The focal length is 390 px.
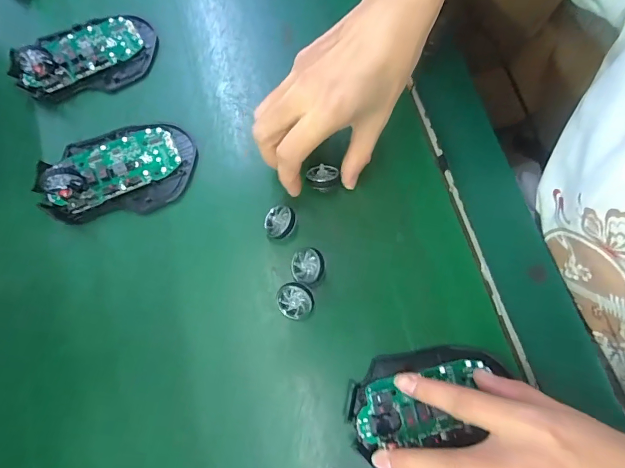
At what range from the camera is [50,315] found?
0.272 meters

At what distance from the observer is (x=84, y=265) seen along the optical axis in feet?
0.927

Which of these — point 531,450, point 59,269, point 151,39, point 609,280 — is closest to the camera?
point 531,450

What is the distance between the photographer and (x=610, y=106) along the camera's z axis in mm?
245

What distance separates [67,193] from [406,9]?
261mm

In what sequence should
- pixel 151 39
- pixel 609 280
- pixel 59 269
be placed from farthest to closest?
pixel 151 39
pixel 59 269
pixel 609 280

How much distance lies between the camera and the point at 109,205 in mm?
294

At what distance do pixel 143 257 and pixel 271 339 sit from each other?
113 mm

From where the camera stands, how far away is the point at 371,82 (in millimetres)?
231

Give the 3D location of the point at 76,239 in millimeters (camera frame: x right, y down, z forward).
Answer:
(-175, 4, 288)

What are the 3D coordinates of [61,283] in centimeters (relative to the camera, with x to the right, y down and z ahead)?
(-18.0, 3.5, 27.9)

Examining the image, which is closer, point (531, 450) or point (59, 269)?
point (531, 450)

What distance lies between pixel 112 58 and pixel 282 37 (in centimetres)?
14.8

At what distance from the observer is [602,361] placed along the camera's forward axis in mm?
298

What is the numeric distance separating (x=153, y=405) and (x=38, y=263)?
133mm

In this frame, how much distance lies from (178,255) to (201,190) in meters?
0.054

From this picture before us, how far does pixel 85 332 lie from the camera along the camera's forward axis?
10.61 inches

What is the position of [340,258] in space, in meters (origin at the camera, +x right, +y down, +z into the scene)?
(0.022, 0.020, 0.315)

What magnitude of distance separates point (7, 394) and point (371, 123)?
11.90 inches

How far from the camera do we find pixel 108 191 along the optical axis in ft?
0.948

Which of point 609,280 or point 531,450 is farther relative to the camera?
point 609,280

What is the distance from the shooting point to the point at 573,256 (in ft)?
0.914

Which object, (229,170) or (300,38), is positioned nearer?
(229,170)
